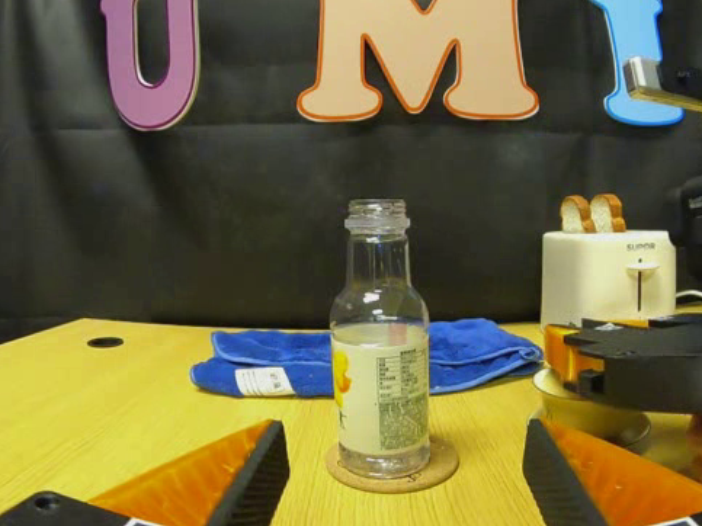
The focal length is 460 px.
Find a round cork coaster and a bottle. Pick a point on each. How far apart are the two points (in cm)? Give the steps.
Round cork coaster: at (442, 462), depth: about 28.0 cm
Bottle: at (378, 314), depth: about 26.0 cm
Gap across the image: about 13.3 cm
Depth gap = 28.0 - 26.0 = 2.0 cm
Distance = sqrt(gap across the image^2 + depth gap^2) = sqrt(13.3^2 + 2.0^2) = 13.4 cm
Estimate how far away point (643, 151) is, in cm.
67.7
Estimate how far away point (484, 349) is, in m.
0.48
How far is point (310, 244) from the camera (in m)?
0.68
